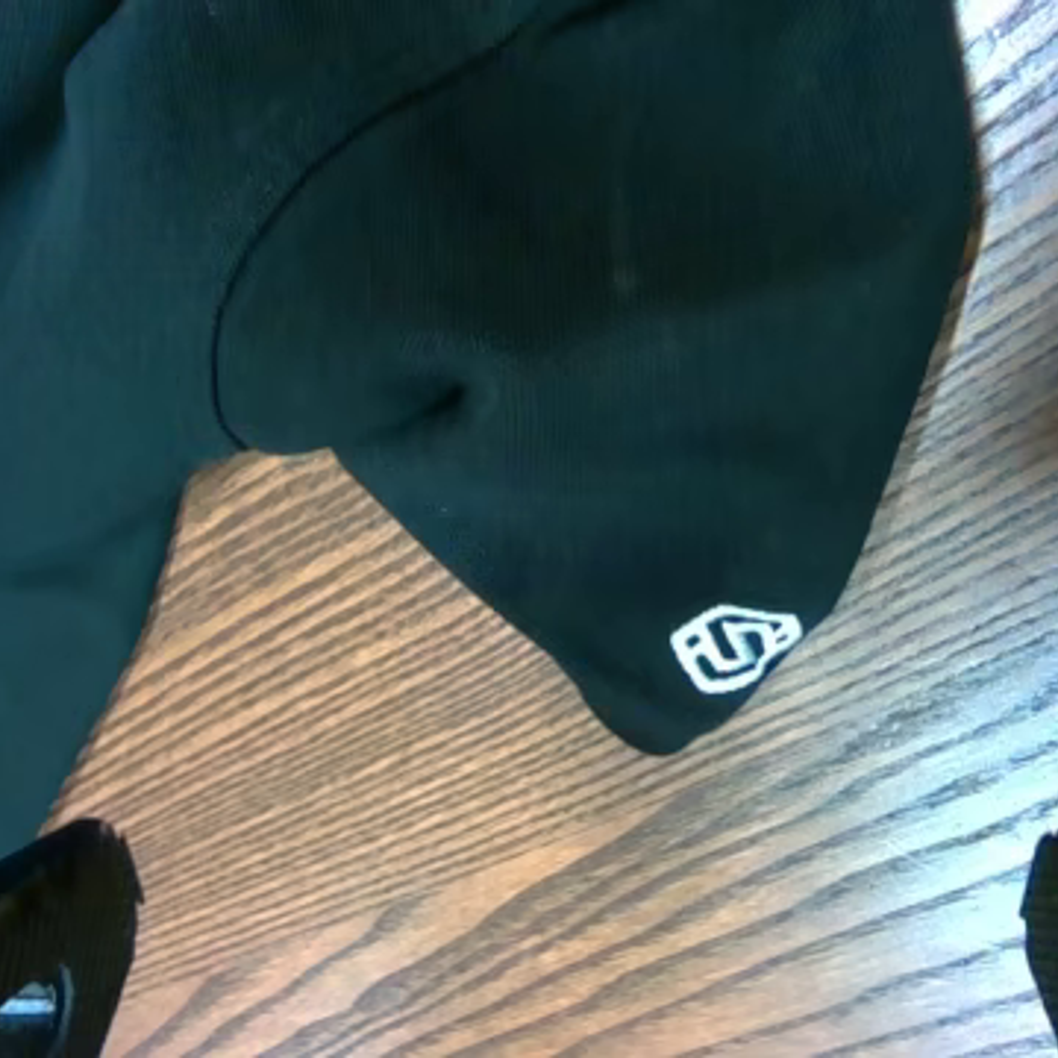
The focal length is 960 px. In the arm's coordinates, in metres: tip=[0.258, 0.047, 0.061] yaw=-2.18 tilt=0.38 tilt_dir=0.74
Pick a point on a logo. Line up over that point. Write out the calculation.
Logo: pixel (727, 645)
Spot straight below the gripper: (702, 662)
Offset right in the picture ≈ 0.004 m
Offset up in the picture ≈ 0.004 m
Picture right, in the arm's axes = (cos(yaw), sin(yaw)) = (cos(-2.18), sin(-2.18)) = (-0.572, -0.820)
Picture up, in the arm's axes = (-sin(yaw), cos(yaw)) = (0.820, -0.572)
Move = offset right × picture right + offset up × picture up = 0.004 × (-0.572, -0.820) + 0.004 × (0.820, -0.572) = (0.001, -0.006) m
Target = tip + move = (0.258, 0.047) + (0.001, -0.006) = (0.259, 0.041) m
Length of the move = √(0.001² + (-0.006)²) = 0.006 m
Lined up already (within 0.02 m)? 0.006 < 0.02, so yes
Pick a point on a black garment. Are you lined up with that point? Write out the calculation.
Black garment: pixel (518, 248)
Spot straight below the gripper: (702, 662)
Offset right in the picture ≈ -0.031 m
Offset up in the picture ≈ 0.056 m
Picture right, in the arm's axes = (cos(yaw), sin(yaw)) = (cos(-2.18), sin(-2.18)) = (-0.572, -0.820)
Picture up, in the arm's axes = (-sin(yaw), cos(yaw)) = (0.820, -0.572)
Move = offset right × picture right + offset up × picture up = -0.031 × (-0.572, -0.820) + 0.056 × (0.820, -0.572) = (0.064, -0.007) m
Target = tip + move = (0.258, 0.047) + (0.064, -0.007) = (0.322, 0.040) m
Length of the move = √(0.064² + (-0.007)²) = 0.064 m
Lined up (within 0.02 m)? 0.064 ≥ 0.02, so no
